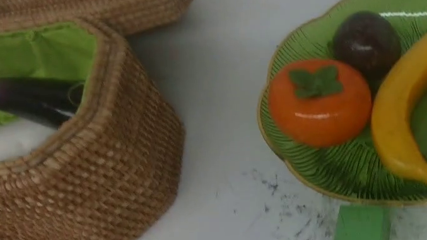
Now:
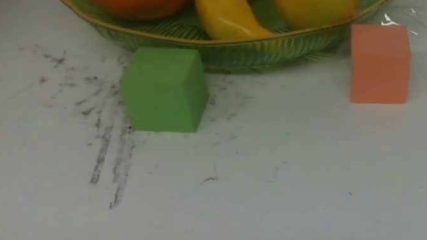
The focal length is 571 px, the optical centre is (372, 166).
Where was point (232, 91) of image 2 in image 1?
[407, 220]
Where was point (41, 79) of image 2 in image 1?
[266, 208]
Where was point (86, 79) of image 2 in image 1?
[297, 207]
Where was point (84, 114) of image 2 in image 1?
out of view
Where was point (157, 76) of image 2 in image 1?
[359, 238]
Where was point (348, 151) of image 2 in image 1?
out of view
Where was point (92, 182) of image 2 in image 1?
out of view
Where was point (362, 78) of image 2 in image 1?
out of view
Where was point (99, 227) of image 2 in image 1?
out of view
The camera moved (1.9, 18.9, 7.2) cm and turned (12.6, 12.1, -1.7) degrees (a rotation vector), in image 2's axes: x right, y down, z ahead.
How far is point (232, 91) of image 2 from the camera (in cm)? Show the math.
Same point in image 1: (407, 220)
Lens distortion: small
With the camera's turn undone = (407, 220) rotated by (-12.6, -12.1, 1.7) degrees = (280, 352)
Disparity in y = 352 - 91 = 261 px
Pixels from centre = 352 - 166 = 186 px
Depth = (focal length * move down - pixels from centre * move ahead) / disparity = (571 * 18.9 - 186 * 7.2) / 261 = (10791.9 - 1339.2) / 261 = 9452.7 / 261 = 36.2 cm
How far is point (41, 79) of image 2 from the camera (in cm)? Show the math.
Same point in image 1: (266, 208)
Lens distortion: small
With the camera's turn undone = (266, 208) rotated by (-12.6, -12.1, 1.7) degrees = (123, 341)
Disparity in y = 341 - 79 = 262 px
Pixels from centre = 341 - 166 = 175 px
Depth = (focal length * move down - pixels from centre * move ahead) / disparity = (571 * 18.9 - 175 * 7.2) / 262 = (10791.9 - 1260) / 262 = 9531.9 / 262 = 36.4 cm
